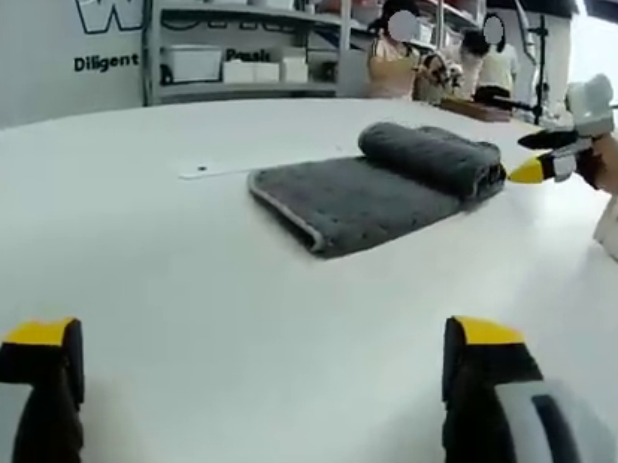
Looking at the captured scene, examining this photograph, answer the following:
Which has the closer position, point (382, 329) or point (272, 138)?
point (382, 329)

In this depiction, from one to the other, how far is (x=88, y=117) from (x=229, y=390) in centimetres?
85.6

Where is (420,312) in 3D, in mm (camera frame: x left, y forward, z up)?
(-72, 189, -53)

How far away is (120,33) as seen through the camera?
1.73 metres

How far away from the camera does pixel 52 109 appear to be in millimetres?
1680

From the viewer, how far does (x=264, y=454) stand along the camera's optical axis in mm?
105

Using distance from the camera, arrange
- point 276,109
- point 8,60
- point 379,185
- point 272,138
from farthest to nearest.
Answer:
1. point 8,60
2. point 276,109
3. point 272,138
4. point 379,185

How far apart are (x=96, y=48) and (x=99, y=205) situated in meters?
2.38

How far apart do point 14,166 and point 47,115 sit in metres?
2.16

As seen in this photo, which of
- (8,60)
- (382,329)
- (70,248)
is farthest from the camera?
(8,60)

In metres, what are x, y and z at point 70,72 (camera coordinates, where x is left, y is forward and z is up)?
(1.779, 1.643, 1.156)

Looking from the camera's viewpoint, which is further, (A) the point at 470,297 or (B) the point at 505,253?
(B) the point at 505,253

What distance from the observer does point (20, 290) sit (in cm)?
14.5

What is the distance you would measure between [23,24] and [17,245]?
2.53m

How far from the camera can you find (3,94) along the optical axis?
4.359 ft

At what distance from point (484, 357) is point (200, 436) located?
4.36 inches

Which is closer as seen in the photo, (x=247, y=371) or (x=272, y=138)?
(x=247, y=371)

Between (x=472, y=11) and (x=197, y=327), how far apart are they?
17.792ft

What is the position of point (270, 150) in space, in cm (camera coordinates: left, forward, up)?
(5.7, 46.9, 12.4)

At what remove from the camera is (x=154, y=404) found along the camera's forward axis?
11.6 centimetres

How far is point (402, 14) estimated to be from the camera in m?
1.40

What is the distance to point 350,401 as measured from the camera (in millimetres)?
133

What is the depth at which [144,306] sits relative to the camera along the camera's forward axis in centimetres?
16.7
